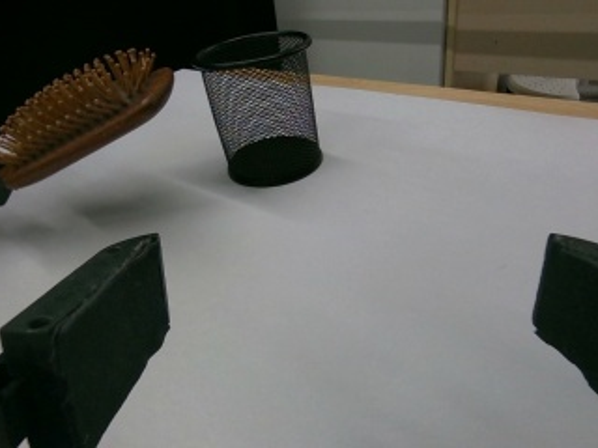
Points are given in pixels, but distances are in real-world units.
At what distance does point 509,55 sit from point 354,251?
134.8 cm

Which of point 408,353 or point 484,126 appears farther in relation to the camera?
point 484,126

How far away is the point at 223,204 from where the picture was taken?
12.30 inches

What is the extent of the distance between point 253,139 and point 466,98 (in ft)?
0.976

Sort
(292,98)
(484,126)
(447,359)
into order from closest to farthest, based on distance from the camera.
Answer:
(447,359)
(292,98)
(484,126)

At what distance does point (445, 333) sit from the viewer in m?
0.187

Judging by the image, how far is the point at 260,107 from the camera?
11.35 inches

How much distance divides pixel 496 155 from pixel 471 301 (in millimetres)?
161

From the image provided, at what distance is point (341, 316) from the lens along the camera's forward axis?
0.673 ft

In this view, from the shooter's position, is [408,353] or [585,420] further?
[408,353]

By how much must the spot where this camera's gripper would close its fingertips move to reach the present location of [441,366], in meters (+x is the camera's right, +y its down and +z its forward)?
(0.049, 0.055, 0.061)

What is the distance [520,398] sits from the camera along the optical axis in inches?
6.15

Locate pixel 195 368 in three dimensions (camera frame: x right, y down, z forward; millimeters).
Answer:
(-49, 68, 192)

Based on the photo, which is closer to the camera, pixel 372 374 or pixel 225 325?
pixel 372 374

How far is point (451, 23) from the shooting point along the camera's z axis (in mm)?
1337

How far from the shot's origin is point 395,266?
0.229m

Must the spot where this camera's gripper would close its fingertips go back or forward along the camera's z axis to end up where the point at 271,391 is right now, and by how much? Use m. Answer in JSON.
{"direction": "forward", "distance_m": 0.065}

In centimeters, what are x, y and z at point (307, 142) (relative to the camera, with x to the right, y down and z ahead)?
(0.7, -6.4, 31.9)

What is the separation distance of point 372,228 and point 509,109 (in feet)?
0.738

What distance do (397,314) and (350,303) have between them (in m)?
0.025

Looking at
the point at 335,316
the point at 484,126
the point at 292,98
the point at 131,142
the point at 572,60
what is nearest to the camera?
the point at 335,316

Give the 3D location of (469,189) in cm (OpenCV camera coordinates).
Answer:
(12.0, -2.4, 28.1)

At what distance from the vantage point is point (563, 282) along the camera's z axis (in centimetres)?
8.4

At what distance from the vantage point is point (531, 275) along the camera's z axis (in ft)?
0.680

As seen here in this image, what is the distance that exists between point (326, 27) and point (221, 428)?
1692mm

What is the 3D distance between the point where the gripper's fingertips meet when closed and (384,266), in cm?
12.5

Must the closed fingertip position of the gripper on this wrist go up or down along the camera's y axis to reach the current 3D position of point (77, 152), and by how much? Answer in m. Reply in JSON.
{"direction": "up", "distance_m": 0.054}
